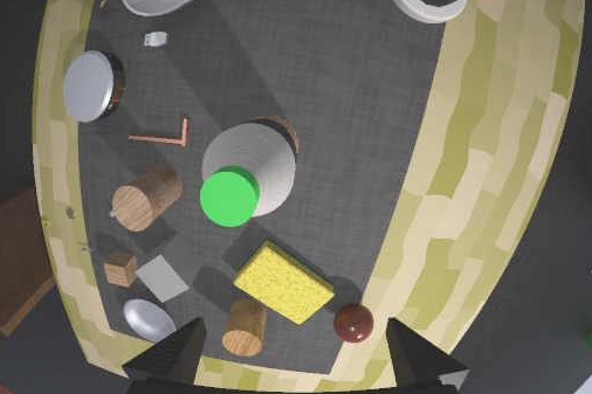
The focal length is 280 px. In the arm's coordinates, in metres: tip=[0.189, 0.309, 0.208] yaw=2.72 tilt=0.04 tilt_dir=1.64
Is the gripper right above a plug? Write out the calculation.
Plug: pixel (156, 39)
Going straight down, the gripper lands at: (299, 202)
Offset right in the image ~ -0.153 m
Offset up in the image ~ 0.203 m
Image right, in the arm's axes = (cos(yaw), sin(yaw)) = (cos(2.72), sin(2.72)) = (-0.912, 0.409)
Image up, in the arm's axes = (-sin(yaw), cos(yaw)) = (-0.409, -0.912)
Move = offset right * image right + offset up * image up = -0.153 * (-0.912, 0.409) + 0.203 * (-0.409, -0.912) = (0.057, -0.248) m
New position = tip + move = (0.189, 0.309) + (0.057, -0.248) = (0.246, 0.061) m
Distance to move = sqrt(0.057**2 + (-0.248)**2) = 0.254 m
Lined up (within 0.02 m)? 0.254 >= 0.02, so no
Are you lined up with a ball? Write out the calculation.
Ball: pixel (353, 323)
Going straight down, the gripper lands at: (299, 202)
Offset right in the image ~ 0.066 m
Offset up in the image ~ -0.148 m
Image right, in the arm's axes = (cos(yaw), sin(yaw)) = (cos(2.72), sin(2.72)) = (-0.912, 0.409)
Image up, in the arm's axes = (-sin(yaw), cos(yaw)) = (-0.409, -0.912)
Move = offset right * image right + offset up * image up = 0.066 * (-0.912, 0.409) + (-0.148) * (-0.409, -0.912) = (0.000, 0.162) m
New position = tip + move = (0.189, 0.309) + (0.000, 0.162) = (0.189, 0.471) m
Distance to move = sqrt(0.000**2 + 0.162**2) = 0.162 m
Lined up (within 0.02 m)? 0.162 >= 0.02, so no
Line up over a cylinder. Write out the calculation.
Cylinder: pixel (147, 197)
Going straight down, the gripper lands at: (299, 202)
Offset right in the image ~ -0.142 m
Offset up in the image ~ 0.041 m
Image right, in the arm's axes = (cos(yaw), sin(yaw)) = (cos(2.72), sin(2.72)) = (-0.912, 0.409)
Image up, in the arm's axes = (-sin(yaw), cos(yaw)) = (-0.409, -0.912)
Move = offset right * image right + offset up * image up = -0.142 * (-0.912, 0.409) + 0.041 * (-0.409, -0.912) = (0.113, -0.095) m
New position = tip + move = (0.189, 0.309) + (0.113, -0.095) = (0.302, 0.214) m
Distance to move = sqrt(0.113**2 + (-0.095)**2) = 0.148 m
Already lined up (within 0.02 m)? 0.148 >= 0.02, so no
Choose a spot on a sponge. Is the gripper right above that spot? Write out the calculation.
Sponge: pixel (283, 282)
Going straight down, the gripper lands at: (299, 202)
Offset right in the image ~ -0.021 m
Offset up in the image ~ -0.094 m
Image right, in the arm's axes = (cos(yaw), sin(yaw)) = (cos(2.72), sin(2.72)) = (-0.912, 0.409)
Image up, in the arm's axes = (-sin(yaw), cos(yaw)) = (-0.409, -0.912)
Move = offset right * image right + offset up * image up = -0.021 * (-0.912, 0.409) + (-0.094) * (-0.409, -0.912) = (0.058, 0.077) m
New position = tip + move = (0.189, 0.309) + (0.058, 0.077) = (0.247, 0.386) m
Distance to move = sqrt(0.058**2 + 0.077**2) = 0.096 m
Lined up (within 0.02 m)? 0.096 >= 0.02, so no
